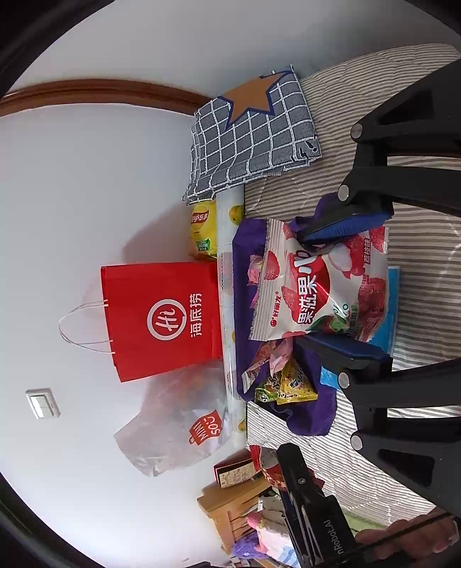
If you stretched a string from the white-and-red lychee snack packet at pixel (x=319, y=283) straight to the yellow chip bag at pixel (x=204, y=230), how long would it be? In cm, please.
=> approximately 43.4 cm
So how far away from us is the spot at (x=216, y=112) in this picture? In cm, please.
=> approximately 38.5 cm
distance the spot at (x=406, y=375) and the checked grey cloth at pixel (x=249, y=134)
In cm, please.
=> approximately 45.0 cm
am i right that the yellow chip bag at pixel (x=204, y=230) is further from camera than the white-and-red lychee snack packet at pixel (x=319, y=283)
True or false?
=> true
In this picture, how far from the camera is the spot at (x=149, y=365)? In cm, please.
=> approximately 38.9 cm
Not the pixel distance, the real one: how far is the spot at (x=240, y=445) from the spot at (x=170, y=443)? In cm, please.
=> approximately 21.0 cm
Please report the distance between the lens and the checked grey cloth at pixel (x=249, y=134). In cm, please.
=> approximately 35.4 cm
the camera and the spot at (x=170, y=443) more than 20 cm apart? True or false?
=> true
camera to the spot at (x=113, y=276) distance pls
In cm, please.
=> approximately 32.5 cm
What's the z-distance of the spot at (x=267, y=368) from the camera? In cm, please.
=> approximately 41.9 cm
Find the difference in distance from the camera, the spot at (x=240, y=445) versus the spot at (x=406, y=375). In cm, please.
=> approximately 43.1 cm
